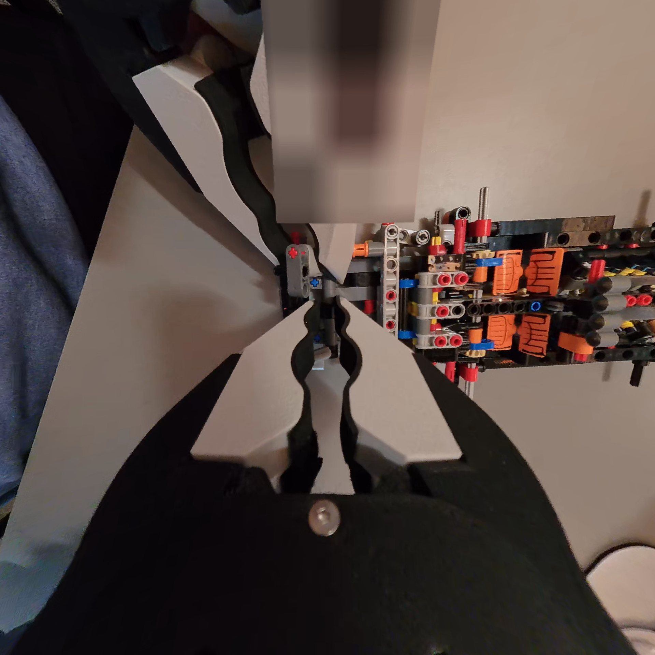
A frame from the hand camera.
How far back from the lens is the spot at pixel (407, 628)? Measure in inches. Reply in plain English.
=> The spot at pixel (407, 628) lies at roughly 1.5 inches from the camera.
Estimate how far from the lens the spot at pixel (651, 129) is. Measure in inches. Reply in plain English.
=> From the viewpoint of this photo, the spot at pixel (651, 129) is 6.0 inches away.
Please identify which of the spot at pixel (600, 198) and the spot at pixel (294, 397) is nearest the camera. Reply in plain English.
=> Looking at the spot at pixel (600, 198) and the spot at pixel (294, 397), the camera sits closer to the spot at pixel (294, 397).
Please report the distance between the lens and the spot at pixel (601, 211). Measure in inches. Reply in plain English.
=> The spot at pixel (601, 211) sits 6.4 inches from the camera.
I'd like to know the distance between the spot at pixel (600, 198) and the spot at pixel (601, 211). Measure in inches. Reply in plain English.
=> Taking depth into account, the spot at pixel (600, 198) and the spot at pixel (601, 211) are 0.3 inches apart.
Camera distance of the spot at pixel (454, 603)? Measure in inches. Reply in plain English.
=> The estimated depth of the spot at pixel (454, 603) from the camera is 1.6 inches.
depth of the spot at pixel (481, 95)
Measure in inches. Reply in plain English.
=> Along the camera's viewing axis, the spot at pixel (481, 95) is 5.9 inches out.
